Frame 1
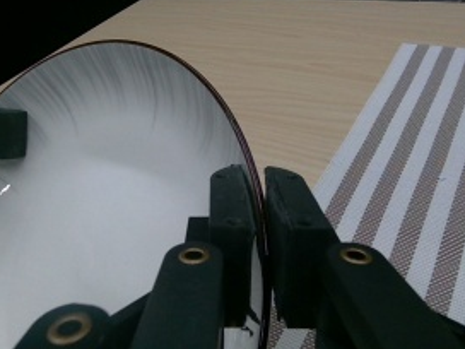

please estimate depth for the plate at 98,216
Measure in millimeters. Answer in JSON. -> {"value_mm": 157}
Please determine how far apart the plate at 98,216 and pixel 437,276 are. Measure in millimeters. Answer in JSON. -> {"value_mm": 178}
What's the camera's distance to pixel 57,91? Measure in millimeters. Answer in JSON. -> {"value_mm": 160}
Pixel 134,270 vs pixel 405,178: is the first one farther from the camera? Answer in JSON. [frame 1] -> {"value": false}
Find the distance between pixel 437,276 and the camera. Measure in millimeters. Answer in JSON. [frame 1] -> {"value_mm": 203}
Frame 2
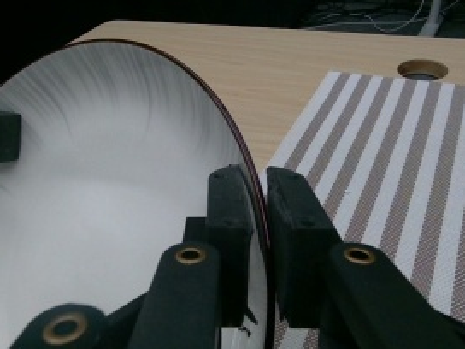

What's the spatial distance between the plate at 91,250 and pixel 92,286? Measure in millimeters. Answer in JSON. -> {"value_mm": 15}
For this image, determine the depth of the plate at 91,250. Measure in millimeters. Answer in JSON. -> {"value_mm": 153}
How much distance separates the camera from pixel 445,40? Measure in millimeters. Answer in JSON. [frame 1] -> {"value_mm": 375}
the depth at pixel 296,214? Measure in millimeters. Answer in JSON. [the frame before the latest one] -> {"value_mm": 80}
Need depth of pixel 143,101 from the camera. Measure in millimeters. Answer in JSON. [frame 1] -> {"value_mm": 144}
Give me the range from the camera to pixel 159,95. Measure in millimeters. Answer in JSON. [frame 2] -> {"value_mm": 137}
